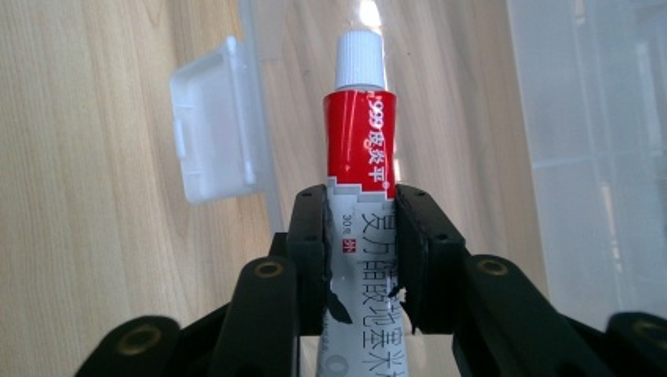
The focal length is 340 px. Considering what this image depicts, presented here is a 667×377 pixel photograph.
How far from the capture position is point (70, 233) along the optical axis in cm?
21.3

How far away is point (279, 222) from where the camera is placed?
0.778 feet

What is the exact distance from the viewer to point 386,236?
9.1cm

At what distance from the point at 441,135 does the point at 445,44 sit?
0.233 ft

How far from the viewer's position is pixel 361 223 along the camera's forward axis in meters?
0.090

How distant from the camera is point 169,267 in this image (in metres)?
0.223

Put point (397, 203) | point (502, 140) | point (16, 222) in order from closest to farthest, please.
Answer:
point (397, 203) < point (16, 222) < point (502, 140)

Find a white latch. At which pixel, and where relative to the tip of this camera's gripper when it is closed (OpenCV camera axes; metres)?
(214,128), offset (-0.067, -0.036, 0.055)

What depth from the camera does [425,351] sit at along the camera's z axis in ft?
0.834

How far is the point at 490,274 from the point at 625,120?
31.8 centimetres

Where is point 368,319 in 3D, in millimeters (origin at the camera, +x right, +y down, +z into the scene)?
(9, 34, 89)

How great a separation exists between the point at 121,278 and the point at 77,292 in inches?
1.05

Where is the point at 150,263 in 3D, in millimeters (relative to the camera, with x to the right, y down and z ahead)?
(-119, 49, 221)

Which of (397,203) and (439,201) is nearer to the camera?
(397,203)

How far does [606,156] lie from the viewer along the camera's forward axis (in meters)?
0.284

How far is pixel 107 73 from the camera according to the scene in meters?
0.220

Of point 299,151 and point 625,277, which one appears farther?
point 625,277

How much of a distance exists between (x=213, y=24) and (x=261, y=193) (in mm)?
121
